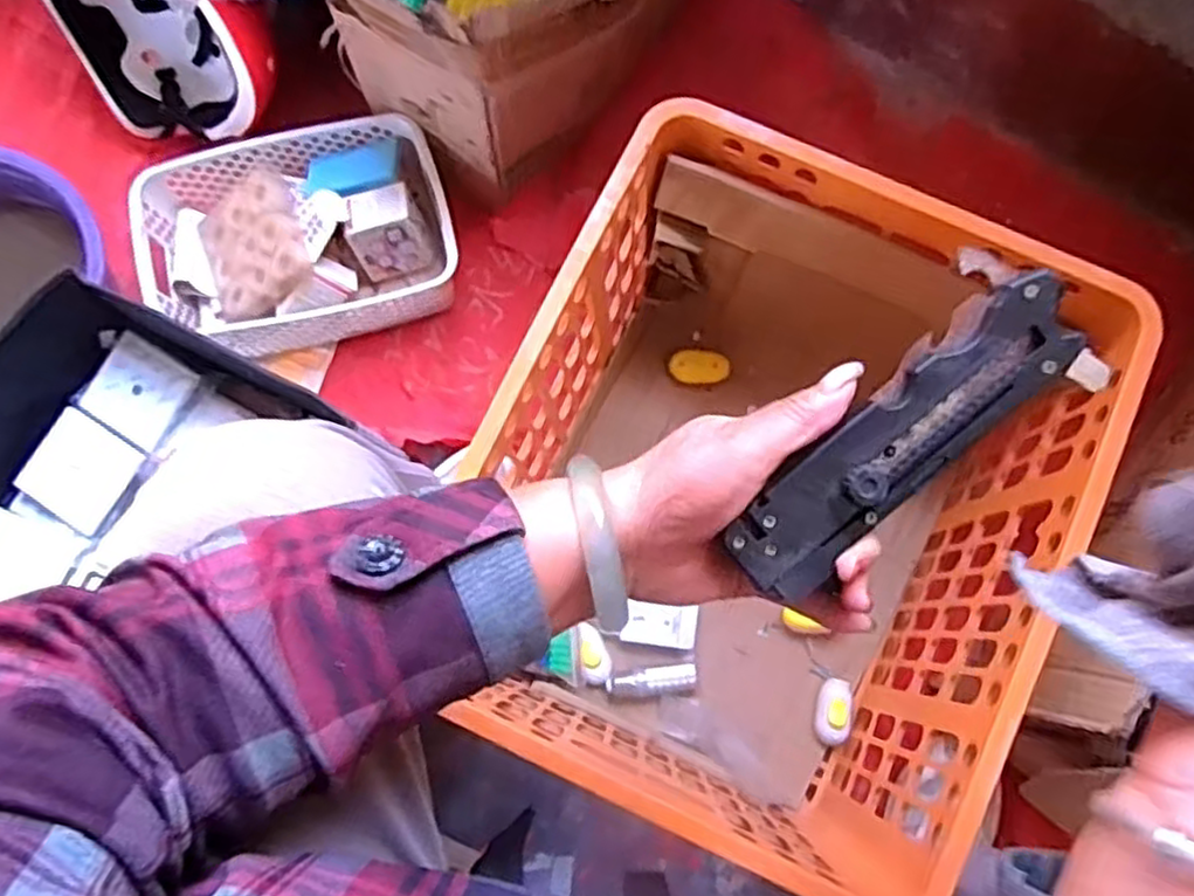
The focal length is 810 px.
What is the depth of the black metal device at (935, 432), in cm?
32.9
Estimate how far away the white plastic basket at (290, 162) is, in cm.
82.9
